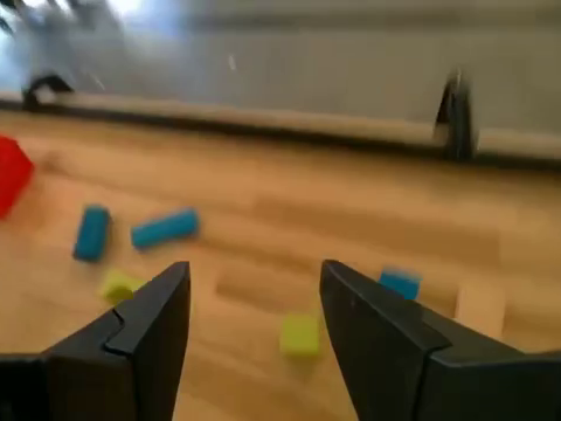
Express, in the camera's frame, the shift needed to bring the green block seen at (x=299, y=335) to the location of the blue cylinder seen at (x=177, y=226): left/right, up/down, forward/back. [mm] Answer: Left: 117 mm, up: 91 mm, forward: 84 mm
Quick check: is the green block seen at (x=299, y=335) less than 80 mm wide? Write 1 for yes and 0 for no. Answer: 1
